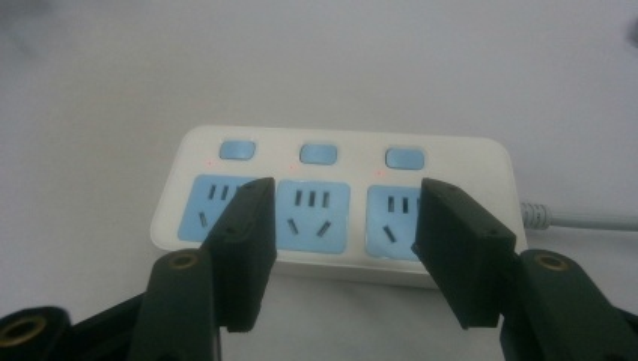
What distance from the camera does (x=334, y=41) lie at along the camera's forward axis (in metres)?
0.245

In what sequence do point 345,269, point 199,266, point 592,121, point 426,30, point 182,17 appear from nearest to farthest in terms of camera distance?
point 199,266, point 345,269, point 592,121, point 426,30, point 182,17

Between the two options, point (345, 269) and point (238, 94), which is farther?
point (238, 94)

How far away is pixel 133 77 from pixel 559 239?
0.291 meters

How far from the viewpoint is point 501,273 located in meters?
0.071

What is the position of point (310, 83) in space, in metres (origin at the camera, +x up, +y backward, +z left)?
(0.067, -0.227, 0.005)

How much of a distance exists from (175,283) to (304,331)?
10.7cm

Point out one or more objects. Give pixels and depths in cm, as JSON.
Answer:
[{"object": "strip", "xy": [342, 154], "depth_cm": 16.2}]

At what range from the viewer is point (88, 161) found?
0.207m

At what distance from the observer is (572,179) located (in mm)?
181

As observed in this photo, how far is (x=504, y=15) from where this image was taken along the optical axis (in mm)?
247

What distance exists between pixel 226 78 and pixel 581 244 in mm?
235

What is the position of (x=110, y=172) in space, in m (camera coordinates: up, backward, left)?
(0.005, -0.202, 0.129)

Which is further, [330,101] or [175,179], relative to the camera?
[330,101]

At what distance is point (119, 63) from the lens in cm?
24.9

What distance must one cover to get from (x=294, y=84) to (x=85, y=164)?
0.473ft

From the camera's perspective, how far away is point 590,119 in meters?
0.199

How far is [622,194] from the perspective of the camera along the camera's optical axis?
0.575 feet
